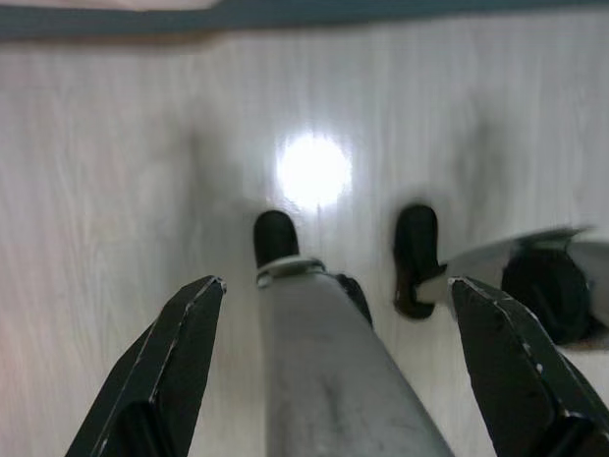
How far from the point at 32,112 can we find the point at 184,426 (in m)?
0.692

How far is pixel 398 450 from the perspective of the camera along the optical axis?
130 mm

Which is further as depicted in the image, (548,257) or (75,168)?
(75,168)

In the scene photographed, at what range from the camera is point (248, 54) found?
0.601 m

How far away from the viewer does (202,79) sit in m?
0.606

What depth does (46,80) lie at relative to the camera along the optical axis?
60.1cm

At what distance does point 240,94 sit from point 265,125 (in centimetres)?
6.0

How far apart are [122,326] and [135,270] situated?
0.330 feet

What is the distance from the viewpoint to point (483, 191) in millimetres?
657

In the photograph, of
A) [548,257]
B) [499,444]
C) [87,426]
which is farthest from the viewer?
[548,257]

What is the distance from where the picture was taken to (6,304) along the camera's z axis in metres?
0.660

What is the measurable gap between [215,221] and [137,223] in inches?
4.95

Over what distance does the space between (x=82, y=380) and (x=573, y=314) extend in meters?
0.726

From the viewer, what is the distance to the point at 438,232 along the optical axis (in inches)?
26.31

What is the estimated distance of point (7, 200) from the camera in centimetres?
63.3

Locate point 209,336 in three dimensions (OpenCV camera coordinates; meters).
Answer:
(-0.024, 0.028, 0.103)

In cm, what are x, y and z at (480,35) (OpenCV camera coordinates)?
(27.2, -29.8, 60.8)

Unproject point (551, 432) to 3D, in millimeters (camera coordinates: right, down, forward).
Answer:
(43, 35, 68)

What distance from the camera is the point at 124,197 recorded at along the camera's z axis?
63.4 centimetres

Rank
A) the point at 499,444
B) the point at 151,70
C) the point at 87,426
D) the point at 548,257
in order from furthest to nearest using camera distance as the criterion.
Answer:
the point at 151,70 > the point at 548,257 > the point at 499,444 > the point at 87,426

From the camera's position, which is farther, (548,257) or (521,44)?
(521,44)

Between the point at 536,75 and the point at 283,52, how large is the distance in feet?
1.320

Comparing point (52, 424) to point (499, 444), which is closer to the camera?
point (499, 444)
